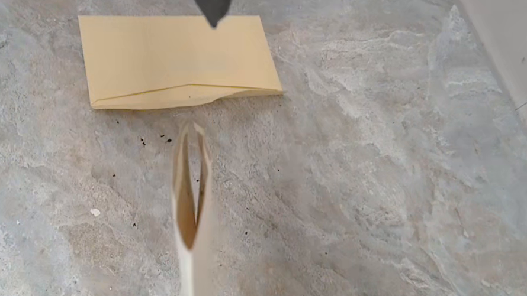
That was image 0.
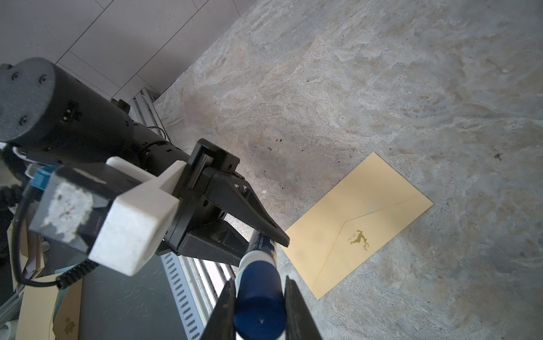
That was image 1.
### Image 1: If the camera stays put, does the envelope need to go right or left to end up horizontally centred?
left

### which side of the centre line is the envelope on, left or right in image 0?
left

